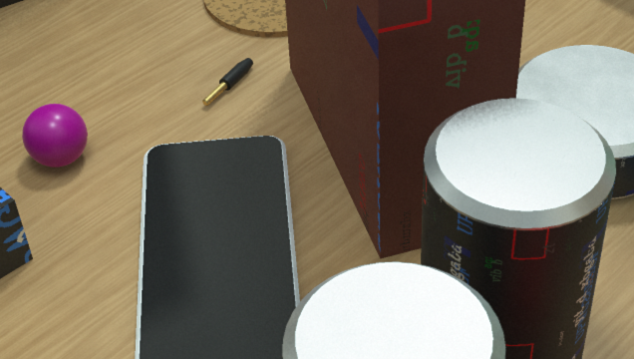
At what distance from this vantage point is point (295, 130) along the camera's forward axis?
23.41 inches

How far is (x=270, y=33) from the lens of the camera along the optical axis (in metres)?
0.652

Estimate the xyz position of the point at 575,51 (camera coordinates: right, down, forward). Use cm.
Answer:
(13.0, -6.4, 57.6)

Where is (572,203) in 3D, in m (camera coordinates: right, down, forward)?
(0.084, 0.008, 0.375)

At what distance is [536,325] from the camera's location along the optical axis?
40.7cm

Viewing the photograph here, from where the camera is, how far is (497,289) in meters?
0.395

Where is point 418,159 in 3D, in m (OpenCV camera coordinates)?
(0.043, -0.009, 0.490)

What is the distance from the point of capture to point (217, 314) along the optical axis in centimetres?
49.6

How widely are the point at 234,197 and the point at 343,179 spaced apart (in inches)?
2.15

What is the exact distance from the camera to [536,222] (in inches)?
14.68

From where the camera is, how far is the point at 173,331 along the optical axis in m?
0.490

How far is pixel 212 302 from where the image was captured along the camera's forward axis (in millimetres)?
501

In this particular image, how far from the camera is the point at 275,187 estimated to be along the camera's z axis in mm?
552
